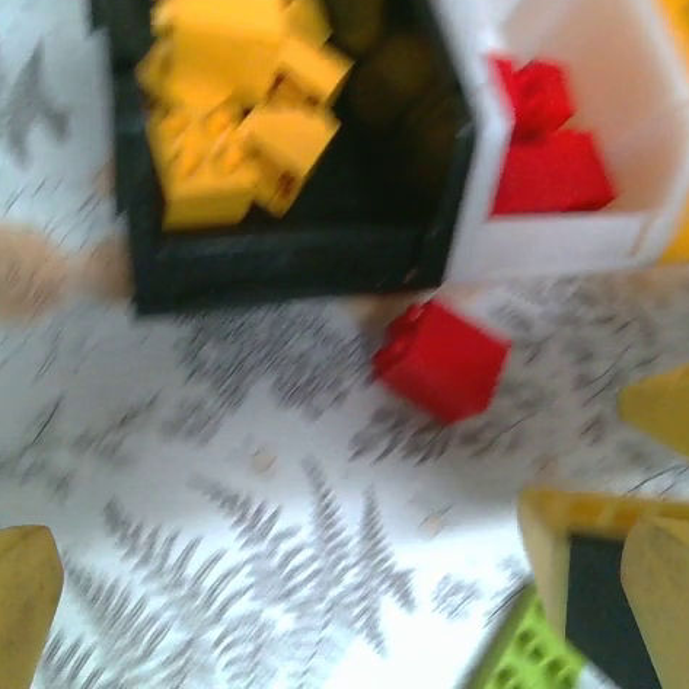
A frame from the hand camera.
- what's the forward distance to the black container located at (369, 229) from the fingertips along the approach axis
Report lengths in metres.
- Around 0.137 m.
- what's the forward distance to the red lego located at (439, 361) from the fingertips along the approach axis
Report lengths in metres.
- Around 0.122 m.
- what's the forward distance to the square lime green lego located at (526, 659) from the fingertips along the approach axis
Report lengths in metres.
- Around 0.068 m.
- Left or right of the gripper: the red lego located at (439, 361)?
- Right.
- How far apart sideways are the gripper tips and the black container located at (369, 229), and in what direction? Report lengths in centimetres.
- Right by 1.2 cm.
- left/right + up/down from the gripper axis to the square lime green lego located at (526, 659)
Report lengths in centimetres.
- Right by 7.2 cm and down by 12.8 cm.
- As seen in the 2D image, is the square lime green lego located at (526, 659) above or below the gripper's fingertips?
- Below.
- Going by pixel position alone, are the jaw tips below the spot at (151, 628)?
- No.
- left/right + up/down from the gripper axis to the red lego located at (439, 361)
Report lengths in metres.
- Right by 0.039 m and down by 0.030 m.
